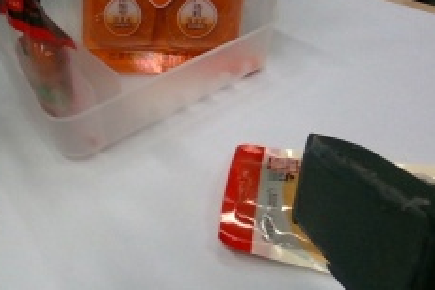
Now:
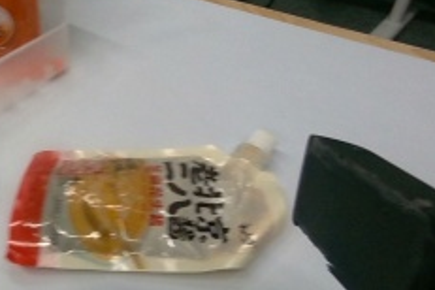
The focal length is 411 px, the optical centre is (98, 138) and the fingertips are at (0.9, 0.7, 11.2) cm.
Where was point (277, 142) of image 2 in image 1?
out of view
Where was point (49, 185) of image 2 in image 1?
[261, 178]
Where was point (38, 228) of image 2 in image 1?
[251, 217]
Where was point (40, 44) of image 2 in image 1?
[245, 41]
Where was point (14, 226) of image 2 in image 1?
[226, 212]
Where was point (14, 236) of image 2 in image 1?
[226, 221]
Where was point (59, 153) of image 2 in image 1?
[265, 149]
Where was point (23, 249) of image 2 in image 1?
[235, 234]
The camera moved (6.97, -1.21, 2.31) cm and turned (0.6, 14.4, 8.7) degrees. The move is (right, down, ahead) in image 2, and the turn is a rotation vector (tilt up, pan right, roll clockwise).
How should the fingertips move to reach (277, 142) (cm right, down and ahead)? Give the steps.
Same point in image 1: out of view, so can't triangulate
Depth ≈ 28.9 cm
Right of the camera = (x - centre x) · depth / focal length = (277 - 98) · 28.9 / 411 = 12.6 cm
Down from the camera = (y - centre y) · depth / focal length = (142 - 138) · 28.9 / 411 = 0.3 cm
Offset = (right, down, depth) - fingertips = (12.6, 0.3, 28.9) - (0.9, 0.7, 11.2) = (11.7, -0.4, 17.7) cm
Between the fingers? no
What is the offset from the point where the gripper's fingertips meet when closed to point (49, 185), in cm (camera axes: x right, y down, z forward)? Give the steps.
Same point in image 1: (261, 178)
Lens distortion: small
Corrected for the turn = (261, 178) rotated by (-0.6, -14.4, -8.7) degrees = (155, 164)
Disparity in x = 155 - 49 = 106 px
Pixels from centre = 155 - 98 = 57 px
Depth = (focal length · move right - pixels from centre · move ahead) / disparity = (411 · 6.97 - 57 · 2.31) / 106 = (2864.67 - 131.67) / 106 = 2733 / 106 = 25.8 cm
Right of the camera = (x - centre x) · depth / focal length = (49 - 98) · 25.8 / 411 = -3.1 cm
Down from the camera = (y - centre y) · depth / focal length = (185 - 138) · 25.8 / 411 = 3.0 cm
Offset = (right, down, depth) - fingertips = (-3.1, 3.0, 25.8) - (0.9, 0.7, 11.2) = (-4.0, 2.3, 14.6) cm
Between the fingers? no
